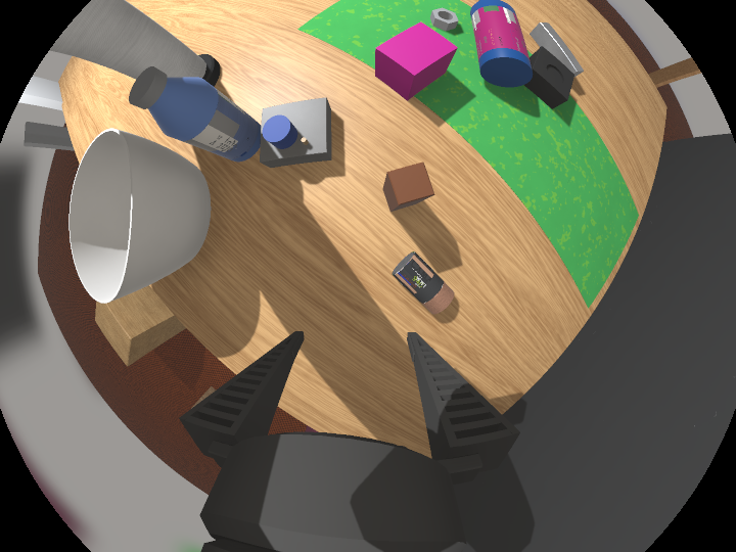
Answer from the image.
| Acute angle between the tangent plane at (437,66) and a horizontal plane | 89 degrees |
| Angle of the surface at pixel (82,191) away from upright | 1 degree |
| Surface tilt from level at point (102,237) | 86 degrees |
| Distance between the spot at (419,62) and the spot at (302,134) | 135 millimeters |
